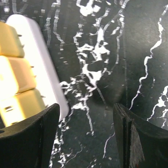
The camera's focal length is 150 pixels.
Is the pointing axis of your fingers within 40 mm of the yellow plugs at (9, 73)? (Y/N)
N
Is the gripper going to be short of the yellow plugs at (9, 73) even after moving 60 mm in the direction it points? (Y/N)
N
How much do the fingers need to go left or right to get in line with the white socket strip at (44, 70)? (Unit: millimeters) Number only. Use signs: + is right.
-55
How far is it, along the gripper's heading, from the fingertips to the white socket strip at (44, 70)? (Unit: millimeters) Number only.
57
